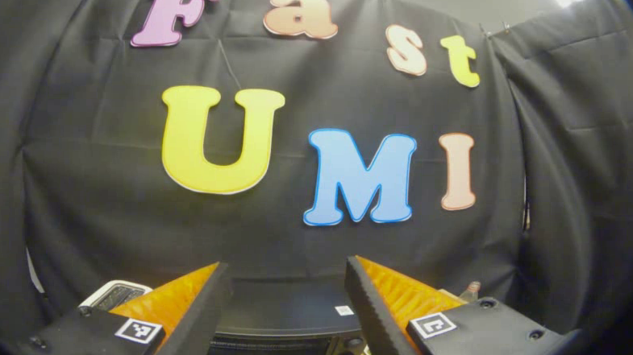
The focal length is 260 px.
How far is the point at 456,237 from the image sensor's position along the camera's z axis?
833mm

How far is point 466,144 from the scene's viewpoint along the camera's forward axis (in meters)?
0.846

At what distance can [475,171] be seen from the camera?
2.836 ft

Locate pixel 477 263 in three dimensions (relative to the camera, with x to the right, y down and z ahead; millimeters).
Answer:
(690, 429, 880)

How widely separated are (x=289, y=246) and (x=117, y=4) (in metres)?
1.143

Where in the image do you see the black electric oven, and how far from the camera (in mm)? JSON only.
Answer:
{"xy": [280, 329], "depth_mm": 385}

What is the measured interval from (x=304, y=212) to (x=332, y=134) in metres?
0.258

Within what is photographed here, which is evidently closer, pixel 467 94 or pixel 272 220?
pixel 272 220

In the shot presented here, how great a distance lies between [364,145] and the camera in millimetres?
760

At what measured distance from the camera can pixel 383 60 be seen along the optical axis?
30.86 inches

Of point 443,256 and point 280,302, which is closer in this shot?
point 280,302

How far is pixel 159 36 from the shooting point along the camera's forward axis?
591 millimetres

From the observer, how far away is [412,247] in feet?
2.572

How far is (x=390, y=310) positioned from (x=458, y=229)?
90.2cm

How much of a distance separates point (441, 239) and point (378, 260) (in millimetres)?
256

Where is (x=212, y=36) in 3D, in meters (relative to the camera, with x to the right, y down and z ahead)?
(-0.313, -0.495, 0.639)

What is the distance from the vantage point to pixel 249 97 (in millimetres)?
659

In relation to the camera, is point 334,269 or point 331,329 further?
point 334,269
